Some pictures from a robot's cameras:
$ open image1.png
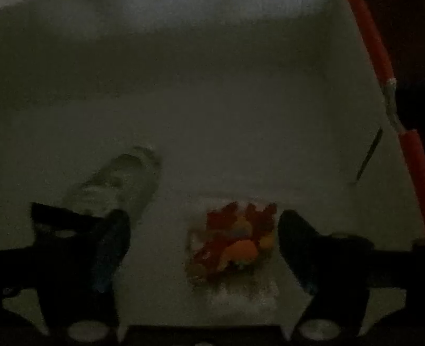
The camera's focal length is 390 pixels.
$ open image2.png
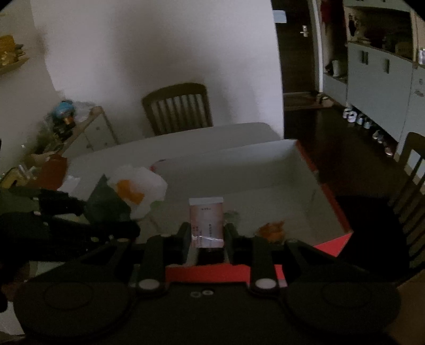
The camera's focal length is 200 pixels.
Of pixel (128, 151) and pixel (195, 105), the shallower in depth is pixel (128, 151).
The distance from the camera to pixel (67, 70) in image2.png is eighty-seven centimetres.
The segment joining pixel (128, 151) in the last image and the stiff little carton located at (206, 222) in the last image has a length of fifty-nine centimetres.
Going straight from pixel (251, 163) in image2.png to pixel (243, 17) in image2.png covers one hundred six centimetres.
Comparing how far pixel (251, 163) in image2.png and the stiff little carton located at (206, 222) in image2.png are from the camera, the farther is pixel (251, 163) in image2.png.
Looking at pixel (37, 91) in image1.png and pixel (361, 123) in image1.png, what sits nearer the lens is pixel (361, 123) in image1.png.
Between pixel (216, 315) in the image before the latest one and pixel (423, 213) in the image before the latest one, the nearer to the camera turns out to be pixel (423, 213) in the image before the latest one.
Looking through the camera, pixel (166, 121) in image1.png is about twenty-nine centimetres away.
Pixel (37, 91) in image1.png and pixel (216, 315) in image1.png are twenty-three centimetres apart.
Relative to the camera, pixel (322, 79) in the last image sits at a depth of two hundred twenty centimetres.
